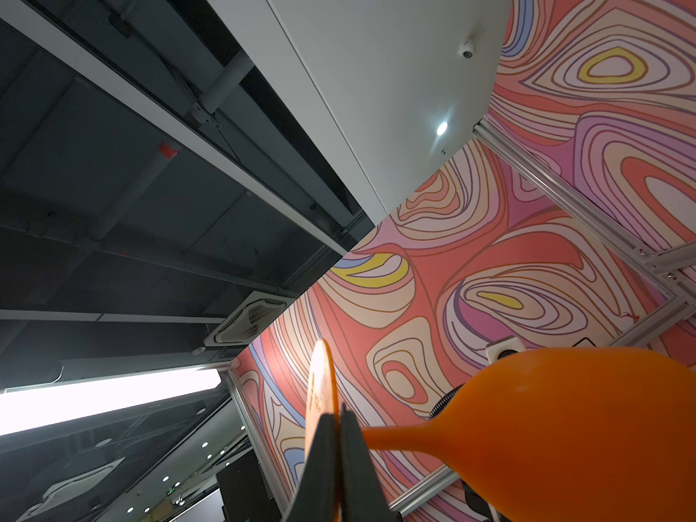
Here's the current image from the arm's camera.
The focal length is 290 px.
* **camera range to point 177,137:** 145 centimeters.
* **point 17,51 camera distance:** 132 centimeters.
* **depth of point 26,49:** 133 centimeters.
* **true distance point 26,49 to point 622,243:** 243 centimeters.
